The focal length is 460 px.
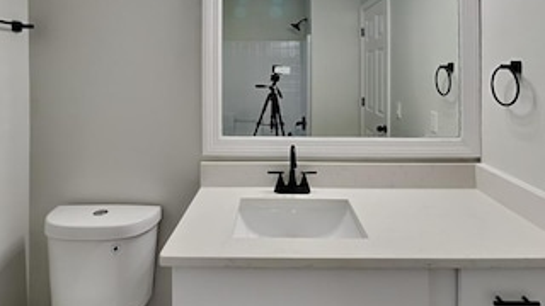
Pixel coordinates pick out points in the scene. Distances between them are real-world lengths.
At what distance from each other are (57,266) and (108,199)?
1.06 feet

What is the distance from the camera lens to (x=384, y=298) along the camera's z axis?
1267 mm

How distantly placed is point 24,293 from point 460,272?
1.73m

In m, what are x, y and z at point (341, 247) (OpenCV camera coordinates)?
(0.19, 0.25, 1.31)

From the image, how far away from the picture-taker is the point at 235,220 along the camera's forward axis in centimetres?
156

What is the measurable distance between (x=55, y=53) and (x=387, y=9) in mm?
1398

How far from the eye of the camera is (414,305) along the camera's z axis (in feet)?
4.16

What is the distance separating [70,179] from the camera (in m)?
1.97

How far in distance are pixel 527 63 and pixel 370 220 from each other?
0.73 meters

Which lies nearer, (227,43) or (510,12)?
(510,12)

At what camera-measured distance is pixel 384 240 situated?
4.47ft

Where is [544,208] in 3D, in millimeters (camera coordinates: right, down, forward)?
(813, 160, 1403)

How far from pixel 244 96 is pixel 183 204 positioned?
529 millimetres

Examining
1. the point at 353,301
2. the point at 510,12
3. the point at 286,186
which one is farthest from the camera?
the point at 286,186

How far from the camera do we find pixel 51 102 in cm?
192

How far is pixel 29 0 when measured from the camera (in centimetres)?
186

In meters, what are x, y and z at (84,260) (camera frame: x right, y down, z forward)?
(-0.70, 0.39, 1.75)

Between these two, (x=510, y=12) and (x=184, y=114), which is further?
(x=184, y=114)

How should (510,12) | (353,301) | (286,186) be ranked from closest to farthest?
(353,301)
(510,12)
(286,186)

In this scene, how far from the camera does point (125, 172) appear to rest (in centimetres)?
197

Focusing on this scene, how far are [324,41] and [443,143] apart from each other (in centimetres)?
65

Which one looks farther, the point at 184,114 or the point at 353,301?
the point at 184,114

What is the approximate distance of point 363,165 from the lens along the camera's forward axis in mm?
1937
